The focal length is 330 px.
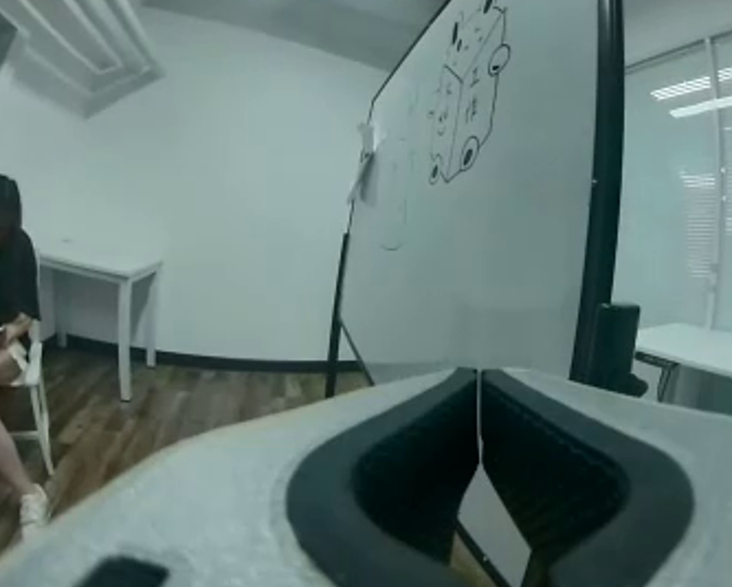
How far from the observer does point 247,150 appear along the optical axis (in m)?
2.347

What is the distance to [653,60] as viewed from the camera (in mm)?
1084

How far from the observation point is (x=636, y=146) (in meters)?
1.301

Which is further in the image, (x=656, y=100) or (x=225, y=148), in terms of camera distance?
(x=225, y=148)

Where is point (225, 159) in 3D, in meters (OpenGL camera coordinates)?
(-1.057, 0.904, -2.330)

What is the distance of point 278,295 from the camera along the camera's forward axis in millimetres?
2623

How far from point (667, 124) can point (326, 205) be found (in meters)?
2.359

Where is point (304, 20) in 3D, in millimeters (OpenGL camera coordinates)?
(-653, 2116, -2210)

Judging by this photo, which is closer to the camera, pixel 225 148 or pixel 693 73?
pixel 693 73

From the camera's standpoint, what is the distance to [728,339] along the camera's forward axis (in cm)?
83.2

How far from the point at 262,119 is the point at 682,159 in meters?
2.750

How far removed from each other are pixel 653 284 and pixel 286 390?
2410 millimetres

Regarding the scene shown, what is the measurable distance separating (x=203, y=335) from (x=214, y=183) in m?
1.088

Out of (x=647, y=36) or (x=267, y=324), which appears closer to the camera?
(x=647, y=36)

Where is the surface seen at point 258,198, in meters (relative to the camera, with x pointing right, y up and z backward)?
(-0.805, 0.653, -2.439)

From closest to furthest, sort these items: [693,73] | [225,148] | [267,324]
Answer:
[693,73]
[225,148]
[267,324]

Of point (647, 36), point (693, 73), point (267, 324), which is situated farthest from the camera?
point (267, 324)

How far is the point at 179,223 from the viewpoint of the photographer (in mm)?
2363

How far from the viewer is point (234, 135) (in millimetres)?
2302

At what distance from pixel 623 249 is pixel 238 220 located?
2.547 m

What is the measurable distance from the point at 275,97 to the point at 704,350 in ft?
9.588

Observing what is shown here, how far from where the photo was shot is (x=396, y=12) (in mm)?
2331

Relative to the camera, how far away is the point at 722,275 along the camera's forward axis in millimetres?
936
